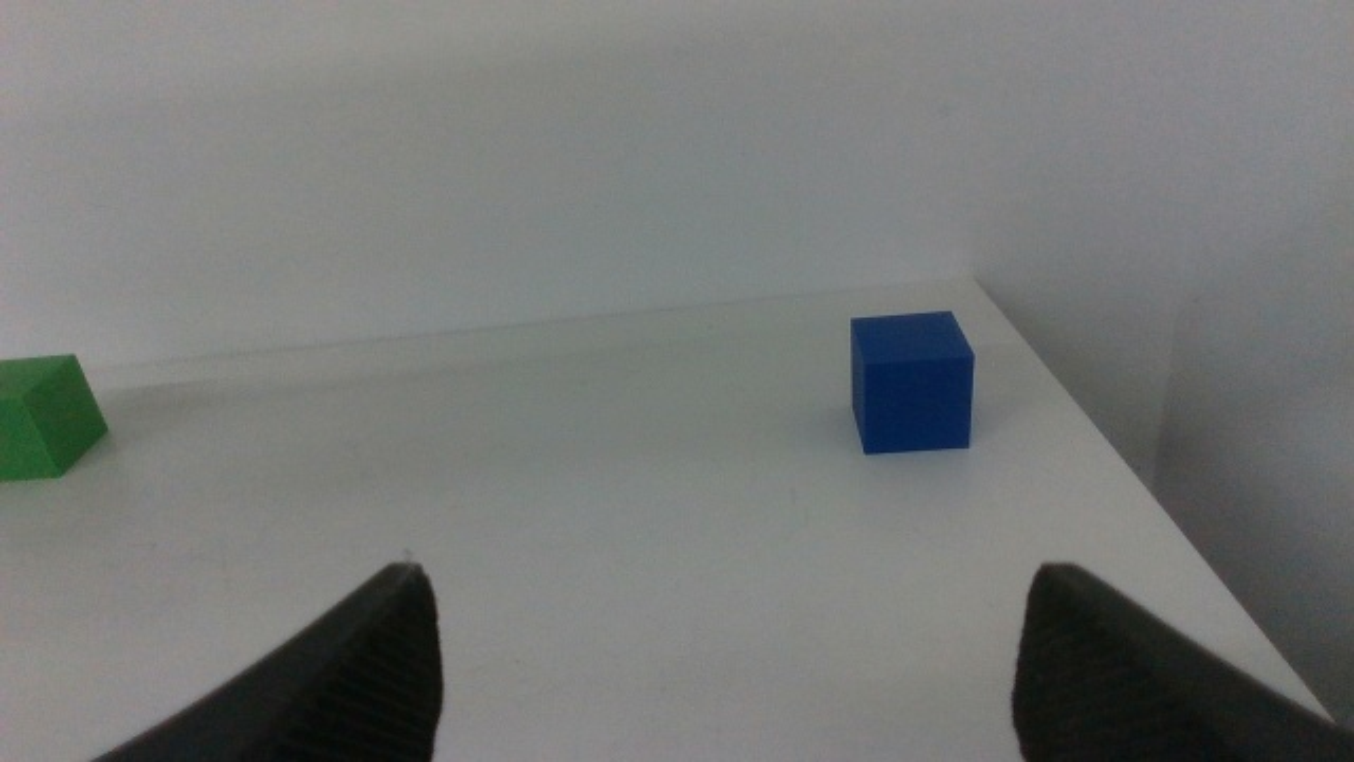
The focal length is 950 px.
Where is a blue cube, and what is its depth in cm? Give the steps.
Position in the image: (910, 382)
Opposite edges: (908, 313), (918, 448)
Span in pixels = sqrt((918 - 908)**2 + (448 - 313)**2) = 135 px
Real span ~ 6.7 cm
Depth = focal length * real span / span in pixels = 950 * 6.7 / 135 = 47.1 cm
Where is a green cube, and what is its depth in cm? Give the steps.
Position in the image: (47, 413)
Opposite edges: (53, 356), (53, 477)
Span in pixels = 477 - 356 = 121 px
Real span ~ 6.9 cm
Depth = focal length * real span / span in pixels = 950 * 6.9 / 121 = 54.2 cm
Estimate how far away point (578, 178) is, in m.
0.60
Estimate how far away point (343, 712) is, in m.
0.09
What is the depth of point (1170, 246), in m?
0.64
